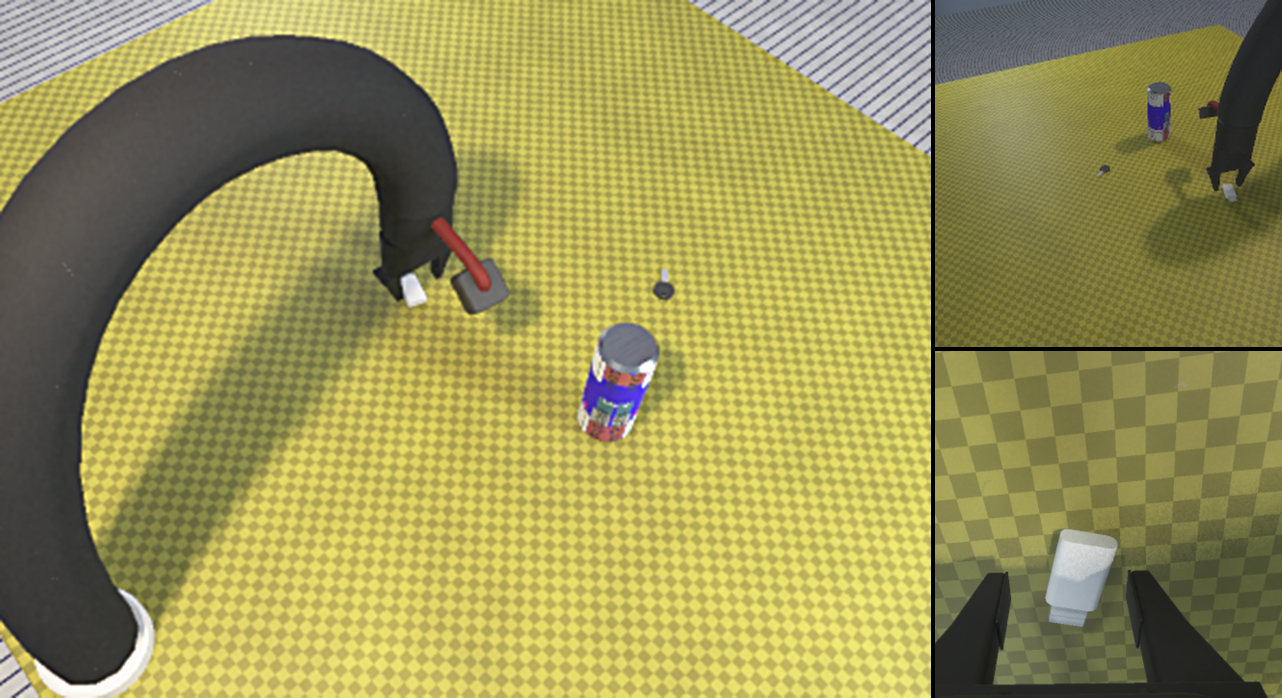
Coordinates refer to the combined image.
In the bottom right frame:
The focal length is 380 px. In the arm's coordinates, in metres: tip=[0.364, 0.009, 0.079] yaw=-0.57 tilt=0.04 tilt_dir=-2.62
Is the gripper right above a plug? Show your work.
Plug: at (1079, 575)
Where the gripper would land: (1068, 573)
Error right in the picture: about 0.004 m
Error up in the picture: about 0.000 m
Picture right, in the arm's axes = (cos(yaw), sin(yaw)) = (cos(-0.57), sin(-0.57)) = (0.842, -0.540)
Picture up, in the arm's axes = (-sin(yaw), cos(yaw)) = (0.540, 0.842)
Move = error right * picture right + error up * picture up = 0.004 * (0.842, -0.540) + 0.000 * (0.540, 0.842) = (0.003, -0.002) m
New position = tip + move = (0.364, 0.009) + (0.003, -0.002) = (0.367, 0.007) m
Length of the move = sqrt(0.003^2 + (-0.002)^2) = 0.004 m
Lined up (within 0.02 m)? 0.004 < 0.02, so yes
